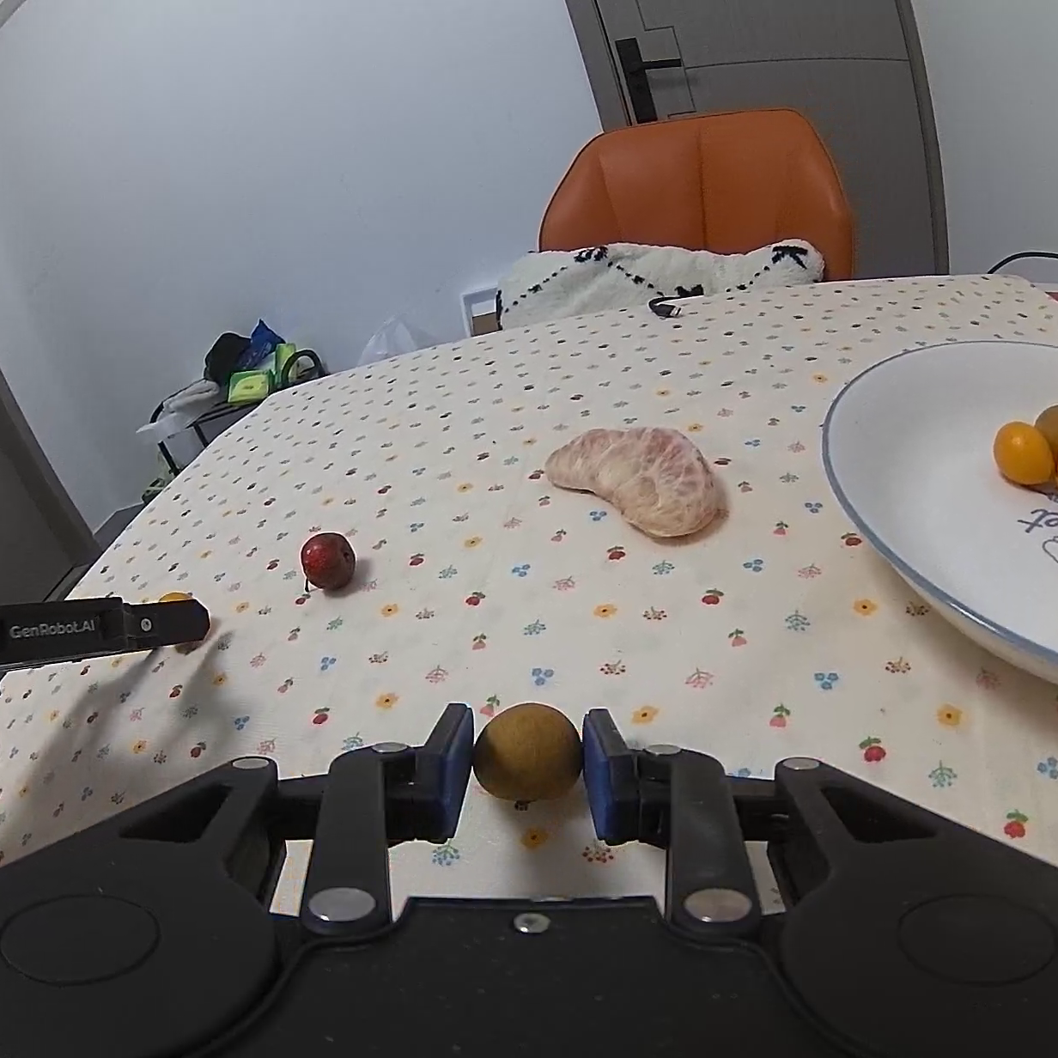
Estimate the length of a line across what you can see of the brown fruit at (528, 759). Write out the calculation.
True size ~ 2.2 cm
Edges: (528, 702), (528, 803)
Size in pixels = 803 - 702 = 101 px
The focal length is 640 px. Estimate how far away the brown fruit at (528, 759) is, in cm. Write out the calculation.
Depth = focal length * true size / size in pixels = 640 * 2.2 / 101 = 13.9 cm
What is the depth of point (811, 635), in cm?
18.7
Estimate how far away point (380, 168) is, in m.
1.501
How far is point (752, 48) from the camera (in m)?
1.137
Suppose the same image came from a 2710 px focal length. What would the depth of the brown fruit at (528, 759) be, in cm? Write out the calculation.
Depth = focal length * true size / size in pixels = 2710 * 2.2 / 101 = 59.0 cm
